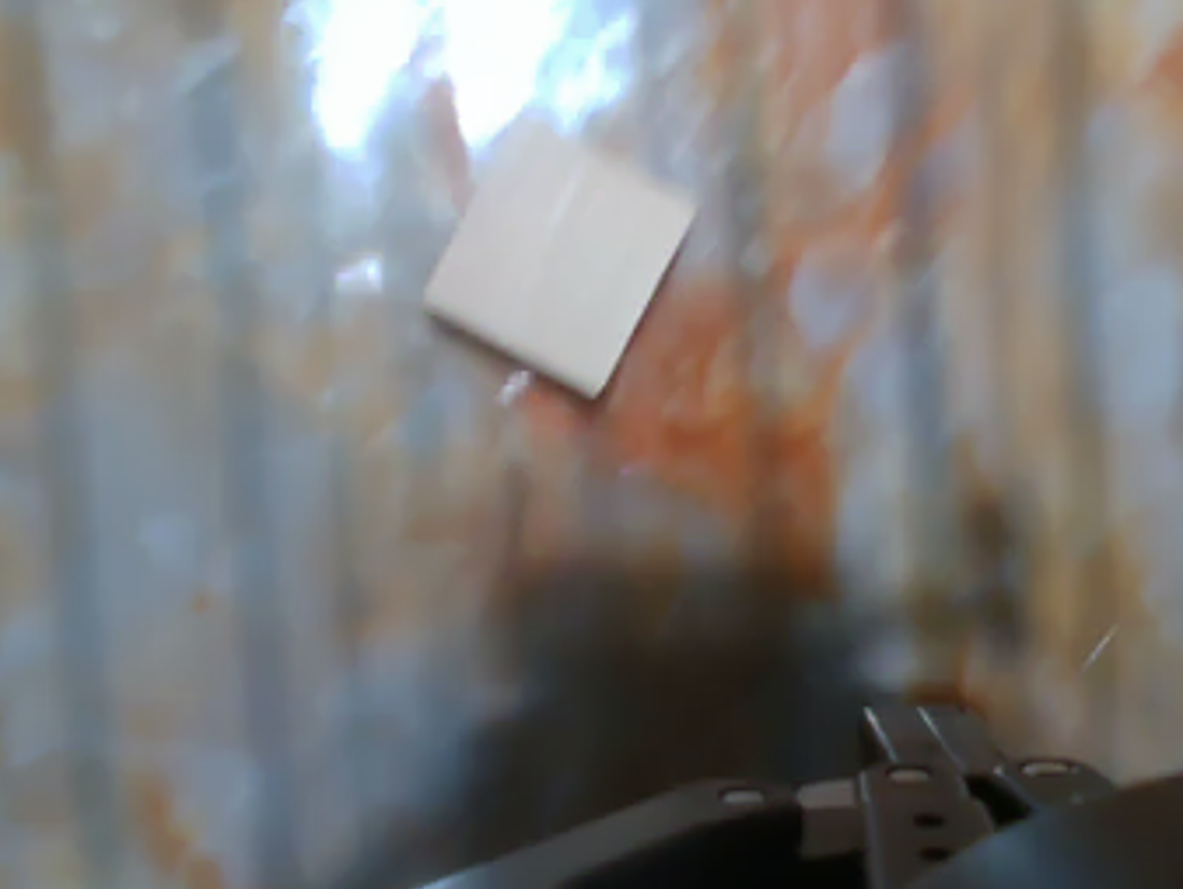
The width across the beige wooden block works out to 0.046 meters.
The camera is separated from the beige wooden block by 0.372 meters.
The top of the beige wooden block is 0.047 meters above the table.
